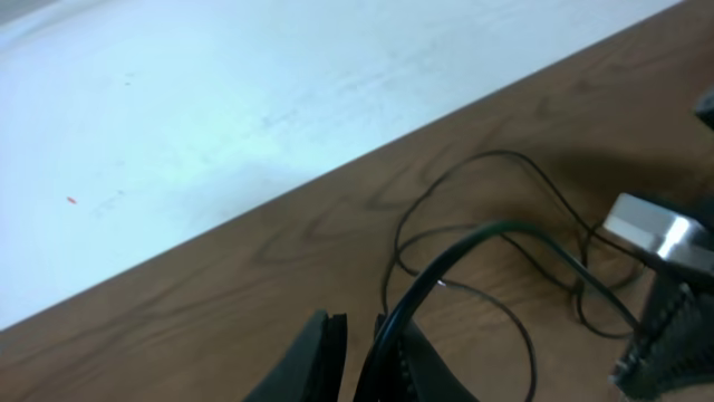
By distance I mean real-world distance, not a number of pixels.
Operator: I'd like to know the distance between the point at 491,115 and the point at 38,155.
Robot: That's roughly 0.65 metres.
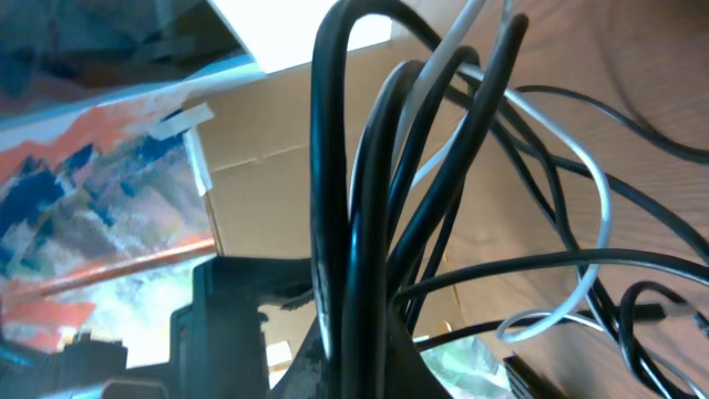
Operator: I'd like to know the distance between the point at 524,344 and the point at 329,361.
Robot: That's roughly 0.58 metres.
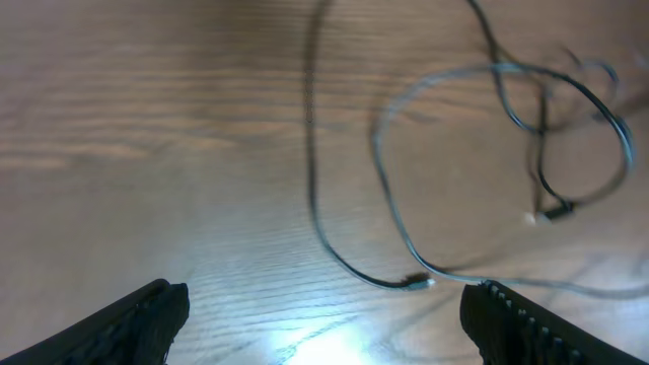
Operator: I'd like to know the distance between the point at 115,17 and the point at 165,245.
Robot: That's roughly 0.20 metres.
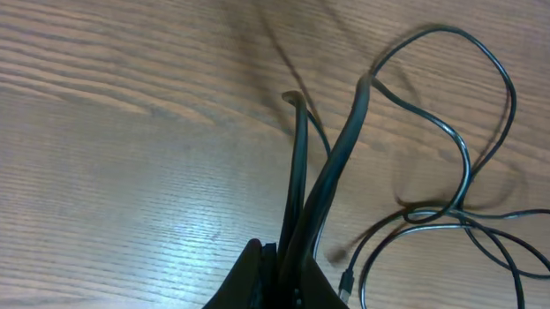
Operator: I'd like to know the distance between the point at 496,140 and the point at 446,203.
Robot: That's roughly 0.09 metres.
